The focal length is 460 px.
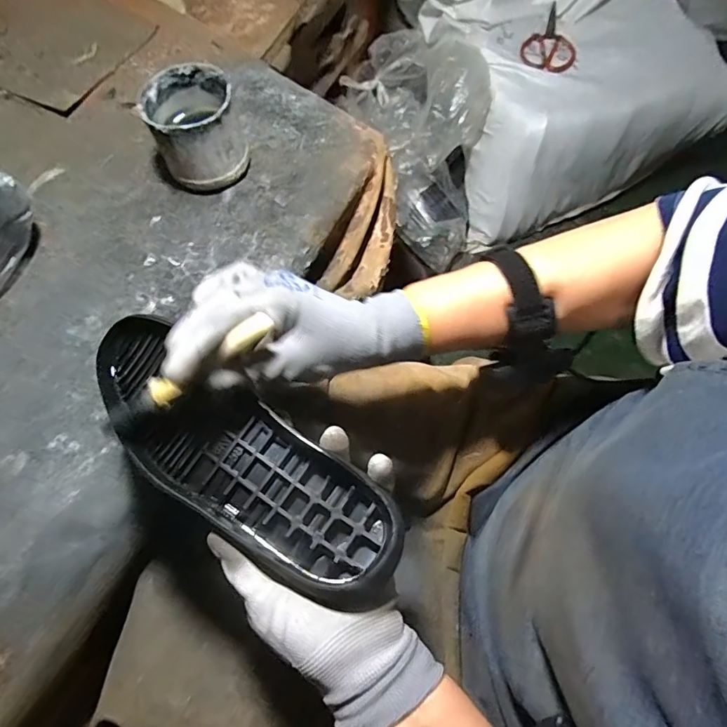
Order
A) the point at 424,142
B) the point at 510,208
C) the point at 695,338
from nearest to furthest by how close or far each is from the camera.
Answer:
the point at 695,338 → the point at 424,142 → the point at 510,208

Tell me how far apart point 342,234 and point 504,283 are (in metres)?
0.28

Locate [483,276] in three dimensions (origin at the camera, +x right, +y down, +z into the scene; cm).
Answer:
(8.8, -6.4, 33.4)

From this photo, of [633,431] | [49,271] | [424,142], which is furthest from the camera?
[424,142]

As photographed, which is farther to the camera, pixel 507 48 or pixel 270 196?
pixel 507 48

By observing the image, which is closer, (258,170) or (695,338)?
(695,338)

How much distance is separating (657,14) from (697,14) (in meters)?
0.58

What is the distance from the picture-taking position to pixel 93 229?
50.7 centimetres

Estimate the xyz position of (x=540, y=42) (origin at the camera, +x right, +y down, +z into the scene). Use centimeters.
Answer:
(38.4, -69.5, 99.0)

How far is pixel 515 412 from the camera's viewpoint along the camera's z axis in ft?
1.44

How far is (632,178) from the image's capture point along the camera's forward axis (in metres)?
1.10

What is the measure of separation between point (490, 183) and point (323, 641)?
1.01m

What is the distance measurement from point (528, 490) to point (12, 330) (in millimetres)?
524

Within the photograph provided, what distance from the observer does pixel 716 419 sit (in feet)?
0.70

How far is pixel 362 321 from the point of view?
317 mm

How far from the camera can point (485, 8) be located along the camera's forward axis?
3.257 ft

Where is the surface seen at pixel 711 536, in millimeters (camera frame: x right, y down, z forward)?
(128, 63, 167)

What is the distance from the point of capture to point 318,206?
509 millimetres

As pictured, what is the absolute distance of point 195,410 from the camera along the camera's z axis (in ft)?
1.16

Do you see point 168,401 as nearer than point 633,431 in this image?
No

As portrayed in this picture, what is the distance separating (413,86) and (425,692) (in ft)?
3.81

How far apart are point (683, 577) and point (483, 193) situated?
1.02 m

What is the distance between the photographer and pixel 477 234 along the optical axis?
1122 millimetres
